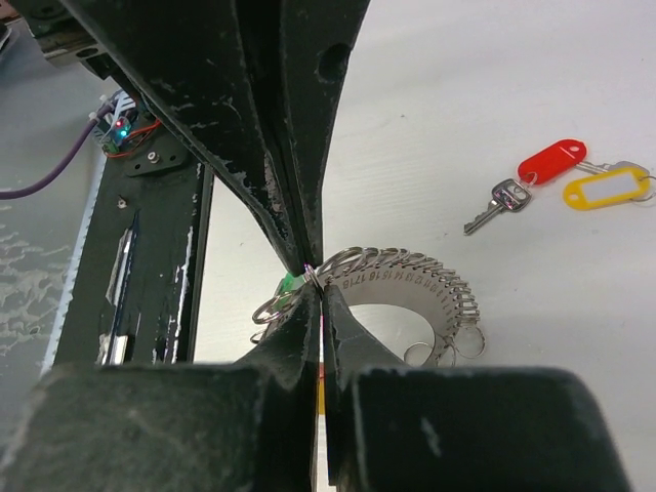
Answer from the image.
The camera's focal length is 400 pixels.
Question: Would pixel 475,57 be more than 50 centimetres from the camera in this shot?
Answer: Nope.

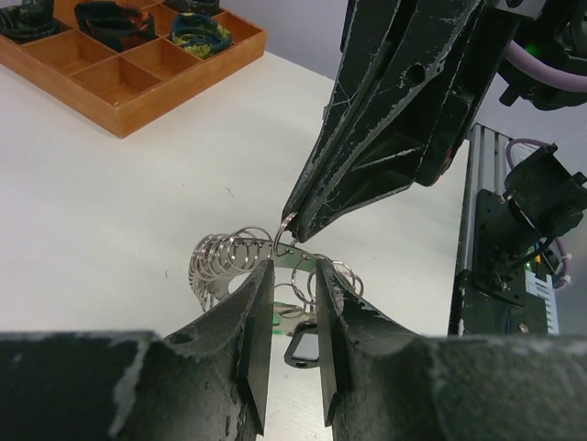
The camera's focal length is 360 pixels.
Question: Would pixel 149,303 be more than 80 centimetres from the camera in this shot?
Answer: Nope.

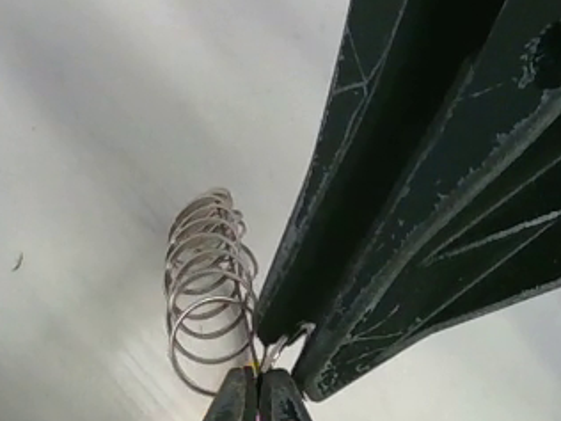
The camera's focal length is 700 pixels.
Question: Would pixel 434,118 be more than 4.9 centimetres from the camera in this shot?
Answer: Yep.

